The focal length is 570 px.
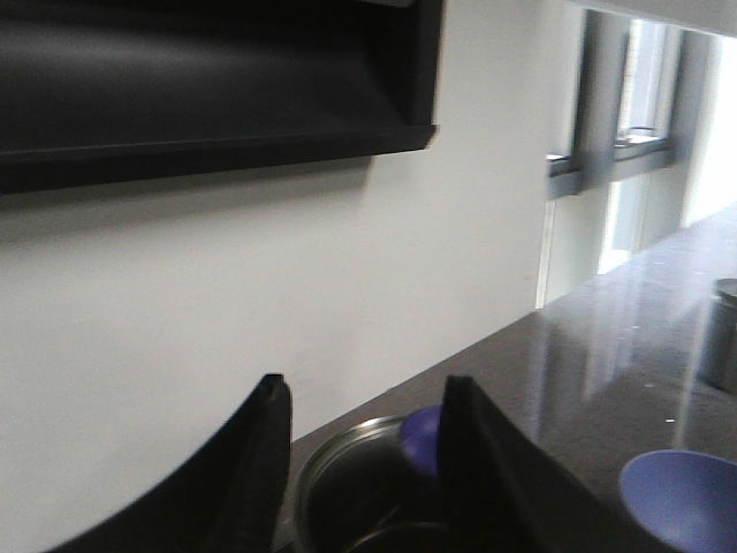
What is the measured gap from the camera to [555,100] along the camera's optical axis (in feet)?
2.613

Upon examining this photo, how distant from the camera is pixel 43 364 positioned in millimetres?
384

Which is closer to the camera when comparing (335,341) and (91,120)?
(91,120)

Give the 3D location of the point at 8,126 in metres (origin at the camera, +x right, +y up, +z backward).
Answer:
(-0.182, 0.064, -0.289)

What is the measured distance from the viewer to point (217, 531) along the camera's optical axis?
0.062 metres

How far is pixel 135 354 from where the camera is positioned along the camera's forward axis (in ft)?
1.410

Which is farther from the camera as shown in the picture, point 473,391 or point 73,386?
point 73,386

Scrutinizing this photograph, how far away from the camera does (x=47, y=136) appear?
30.0cm

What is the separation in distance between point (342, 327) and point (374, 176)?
16.0cm

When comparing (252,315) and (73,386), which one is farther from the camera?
(252,315)

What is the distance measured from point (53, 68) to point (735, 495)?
23.06 inches

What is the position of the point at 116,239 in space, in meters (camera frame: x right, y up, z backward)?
(-0.175, 0.010, -0.397)

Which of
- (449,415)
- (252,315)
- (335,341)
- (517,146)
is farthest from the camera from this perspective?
(517,146)

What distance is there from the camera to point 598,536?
64mm

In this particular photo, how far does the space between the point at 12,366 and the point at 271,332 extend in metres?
0.206

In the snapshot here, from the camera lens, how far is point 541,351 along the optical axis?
2.546ft

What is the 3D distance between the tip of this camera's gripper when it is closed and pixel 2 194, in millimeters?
261

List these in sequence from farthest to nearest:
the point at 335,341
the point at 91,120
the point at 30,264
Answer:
the point at 335,341 → the point at 30,264 → the point at 91,120

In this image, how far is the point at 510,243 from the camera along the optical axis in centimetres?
80.2

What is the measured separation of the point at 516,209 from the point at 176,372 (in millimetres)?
512

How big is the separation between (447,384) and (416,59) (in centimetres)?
42.3

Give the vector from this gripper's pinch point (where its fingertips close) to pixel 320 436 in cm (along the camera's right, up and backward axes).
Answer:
(-4.9, -15.5, -47.0)

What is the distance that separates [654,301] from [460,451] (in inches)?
38.54

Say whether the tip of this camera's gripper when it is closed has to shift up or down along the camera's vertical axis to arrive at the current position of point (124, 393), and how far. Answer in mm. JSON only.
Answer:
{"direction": "down", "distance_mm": 73}

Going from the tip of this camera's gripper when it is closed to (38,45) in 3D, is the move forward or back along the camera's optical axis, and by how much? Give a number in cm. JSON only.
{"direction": "forward", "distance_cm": 19.0}

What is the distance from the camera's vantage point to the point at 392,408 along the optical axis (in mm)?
635

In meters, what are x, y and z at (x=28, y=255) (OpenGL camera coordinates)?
(-0.214, -0.001, -0.360)
